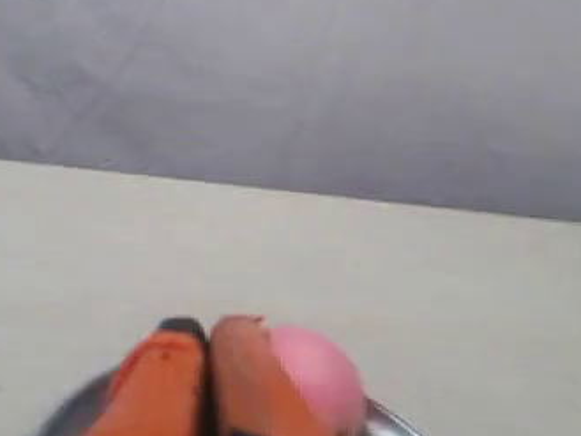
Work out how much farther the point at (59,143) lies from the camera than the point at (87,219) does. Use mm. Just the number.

211

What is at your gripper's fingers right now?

A smooth, rounded pink object is right beside my orange fingers.

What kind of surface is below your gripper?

A pale, cream-coloured flat surface

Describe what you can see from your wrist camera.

My orange gripper fingers reach in from the bottom of the view, next to a rounded pink object and over what looks like a shiny metallic dish. Beneath them is a pale, light-coloured surface, with a plain grey backdrop behind it. The picture is rather blurry.

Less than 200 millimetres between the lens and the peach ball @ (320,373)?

No.

